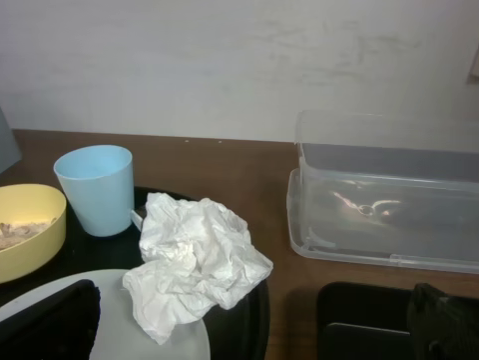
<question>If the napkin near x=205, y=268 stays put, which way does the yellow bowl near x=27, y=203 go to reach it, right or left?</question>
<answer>right</answer>
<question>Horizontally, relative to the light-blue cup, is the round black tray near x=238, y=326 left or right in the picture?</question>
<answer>right</answer>
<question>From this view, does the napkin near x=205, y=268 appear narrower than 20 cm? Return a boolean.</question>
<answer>true</answer>
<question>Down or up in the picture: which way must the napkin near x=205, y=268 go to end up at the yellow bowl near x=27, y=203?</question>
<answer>up</answer>
